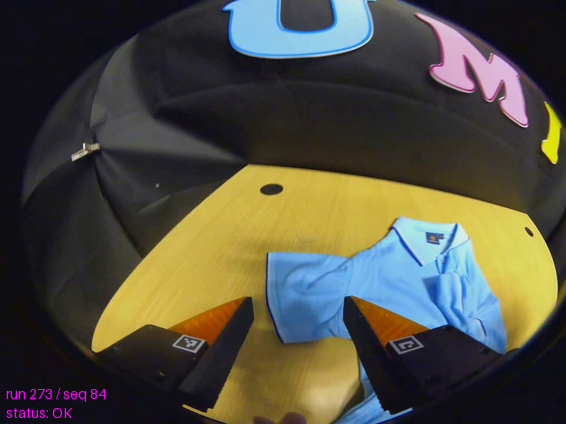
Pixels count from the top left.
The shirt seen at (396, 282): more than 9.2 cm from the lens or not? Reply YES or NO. YES.
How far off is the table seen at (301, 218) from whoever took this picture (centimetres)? 33.8 cm.
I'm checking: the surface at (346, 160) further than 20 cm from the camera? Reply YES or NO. YES.
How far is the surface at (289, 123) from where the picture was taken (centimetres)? 40.3 cm.
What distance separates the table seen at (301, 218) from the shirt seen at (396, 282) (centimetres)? 20.3 cm.
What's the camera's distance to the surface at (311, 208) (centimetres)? 36.0 cm.
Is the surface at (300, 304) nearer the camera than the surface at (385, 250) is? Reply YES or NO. YES.
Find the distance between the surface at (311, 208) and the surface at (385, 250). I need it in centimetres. 16.5 cm.
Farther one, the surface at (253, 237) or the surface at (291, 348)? The surface at (253, 237).
